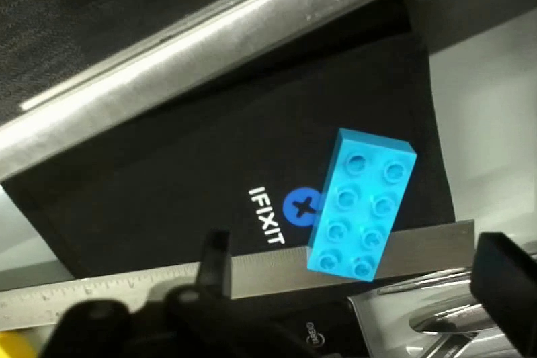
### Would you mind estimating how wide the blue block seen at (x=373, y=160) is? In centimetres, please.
Approximately 3.6 cm

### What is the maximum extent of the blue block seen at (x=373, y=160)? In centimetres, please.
Approximately 6.8 cm

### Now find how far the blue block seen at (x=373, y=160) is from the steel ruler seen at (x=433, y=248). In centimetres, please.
Approximately 5.7 cm

